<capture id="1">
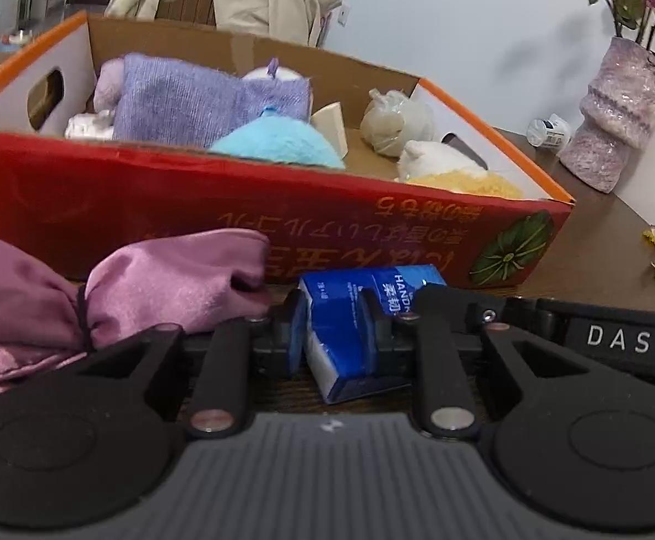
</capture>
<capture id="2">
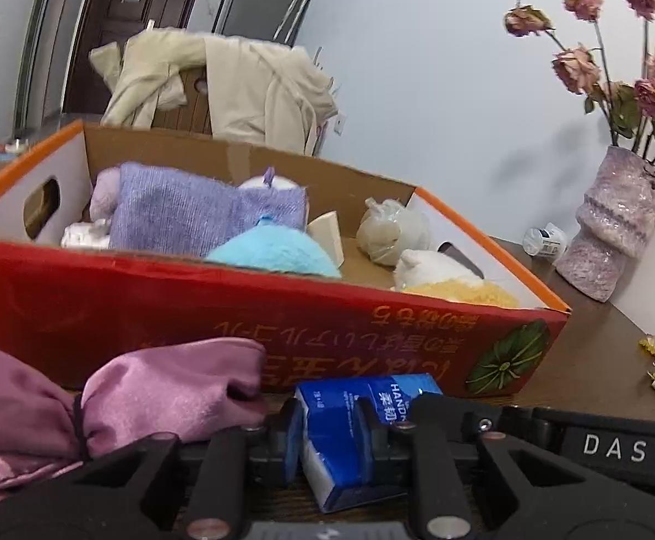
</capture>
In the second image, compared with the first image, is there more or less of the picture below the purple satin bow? Less
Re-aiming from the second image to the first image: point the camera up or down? Down
